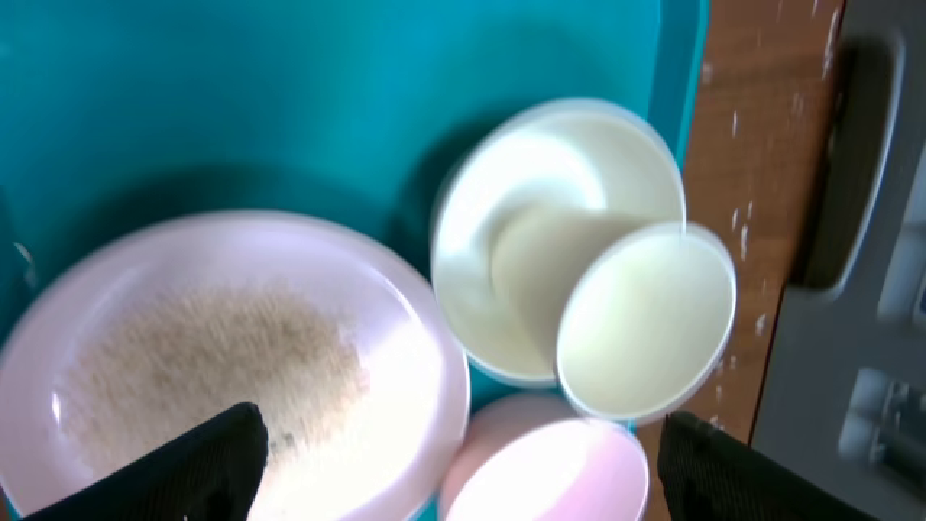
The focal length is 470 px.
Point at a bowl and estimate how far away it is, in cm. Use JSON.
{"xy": [576, 159], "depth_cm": 21.8}
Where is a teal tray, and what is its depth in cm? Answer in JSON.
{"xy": [191, 106], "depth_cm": 17.7}
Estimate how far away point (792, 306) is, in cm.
31.5
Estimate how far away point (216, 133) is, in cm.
18.2
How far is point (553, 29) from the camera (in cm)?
21.2
